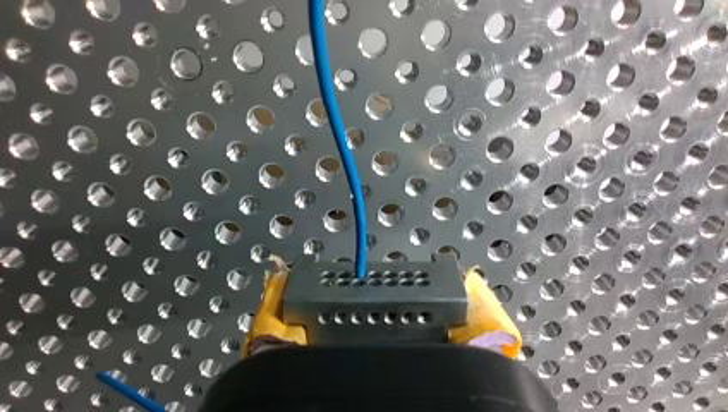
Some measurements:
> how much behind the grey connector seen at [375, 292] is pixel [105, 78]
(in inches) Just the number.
2
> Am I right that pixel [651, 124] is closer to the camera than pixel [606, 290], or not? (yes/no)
Yes.
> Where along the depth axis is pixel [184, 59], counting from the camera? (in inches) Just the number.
7
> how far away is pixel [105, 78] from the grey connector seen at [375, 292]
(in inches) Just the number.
5
